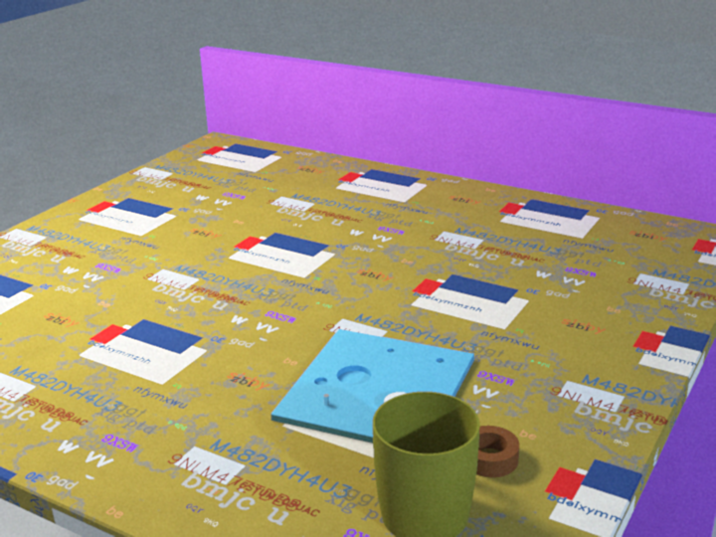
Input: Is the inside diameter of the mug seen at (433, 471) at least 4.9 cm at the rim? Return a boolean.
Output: True
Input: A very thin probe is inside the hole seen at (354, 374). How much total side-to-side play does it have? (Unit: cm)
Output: 3.8
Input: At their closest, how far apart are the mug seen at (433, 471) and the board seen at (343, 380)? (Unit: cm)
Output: 2.5
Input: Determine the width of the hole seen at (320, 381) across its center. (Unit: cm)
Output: 1.5
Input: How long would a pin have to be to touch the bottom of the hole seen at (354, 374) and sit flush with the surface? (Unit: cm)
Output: 0.7
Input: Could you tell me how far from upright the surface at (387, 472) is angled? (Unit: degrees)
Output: 2
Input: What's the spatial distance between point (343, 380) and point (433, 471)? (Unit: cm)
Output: 28.0
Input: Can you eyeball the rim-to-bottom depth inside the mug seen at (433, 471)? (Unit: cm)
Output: 9.5
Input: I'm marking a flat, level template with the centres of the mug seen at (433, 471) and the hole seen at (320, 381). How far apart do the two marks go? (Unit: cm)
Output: 22.3
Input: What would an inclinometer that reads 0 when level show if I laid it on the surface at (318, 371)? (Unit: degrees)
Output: 0
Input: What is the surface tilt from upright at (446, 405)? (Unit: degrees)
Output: 0
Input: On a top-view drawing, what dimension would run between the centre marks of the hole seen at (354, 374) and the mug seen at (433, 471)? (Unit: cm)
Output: 22.0
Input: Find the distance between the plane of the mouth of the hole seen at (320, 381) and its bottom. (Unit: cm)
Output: 0.5
